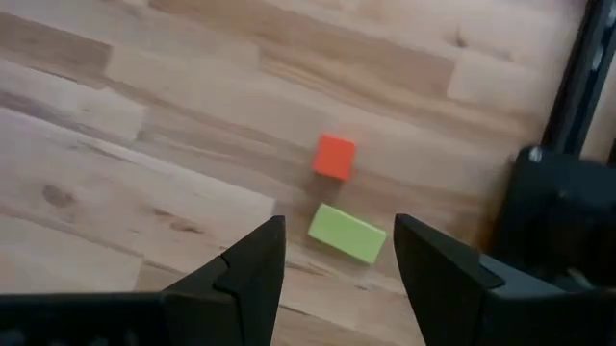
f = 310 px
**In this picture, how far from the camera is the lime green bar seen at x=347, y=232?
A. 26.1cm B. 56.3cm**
A. 26.1cm

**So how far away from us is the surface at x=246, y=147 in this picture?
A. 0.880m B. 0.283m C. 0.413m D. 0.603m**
B. 0.283m

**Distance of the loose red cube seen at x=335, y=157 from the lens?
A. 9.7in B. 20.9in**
A. 9.7in

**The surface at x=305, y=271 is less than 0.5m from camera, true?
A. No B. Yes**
B. Yes

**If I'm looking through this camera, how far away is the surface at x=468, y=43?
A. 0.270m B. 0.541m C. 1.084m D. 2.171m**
A. 0.270m

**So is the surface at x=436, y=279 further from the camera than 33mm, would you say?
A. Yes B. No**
A. Yes

